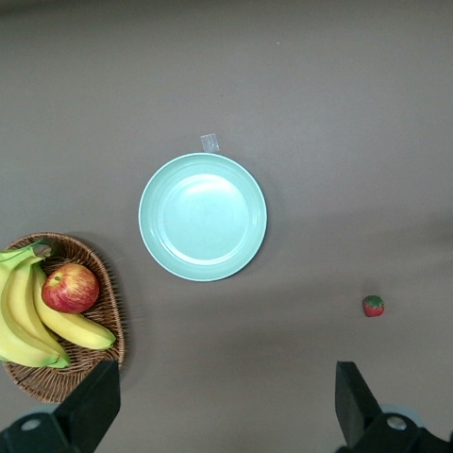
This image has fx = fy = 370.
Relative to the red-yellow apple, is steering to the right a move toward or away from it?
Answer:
away from
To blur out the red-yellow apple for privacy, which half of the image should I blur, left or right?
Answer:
left
